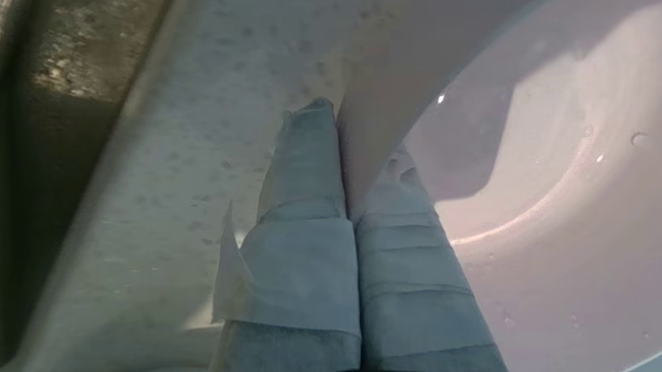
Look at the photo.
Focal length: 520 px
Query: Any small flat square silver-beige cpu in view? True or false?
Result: false
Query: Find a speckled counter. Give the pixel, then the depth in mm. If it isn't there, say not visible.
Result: (269,20), 139 mm
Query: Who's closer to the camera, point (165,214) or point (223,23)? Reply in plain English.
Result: The nearer one is point (223,23).
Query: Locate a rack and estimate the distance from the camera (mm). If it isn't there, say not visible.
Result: not visible
